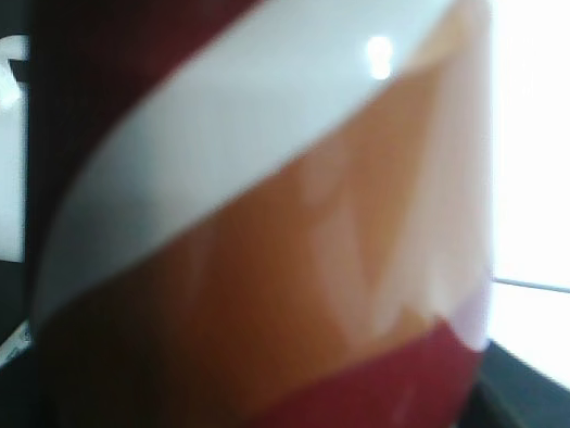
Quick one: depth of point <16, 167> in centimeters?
22.6 cm
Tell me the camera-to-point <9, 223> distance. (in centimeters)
22.8 cm
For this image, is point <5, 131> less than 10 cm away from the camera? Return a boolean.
False
